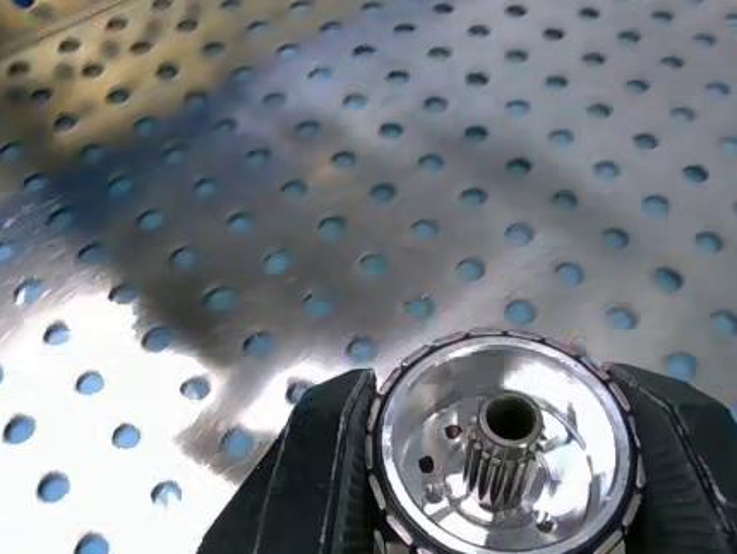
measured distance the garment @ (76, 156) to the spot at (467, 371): not found
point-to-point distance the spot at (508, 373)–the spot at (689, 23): 14 centimetres
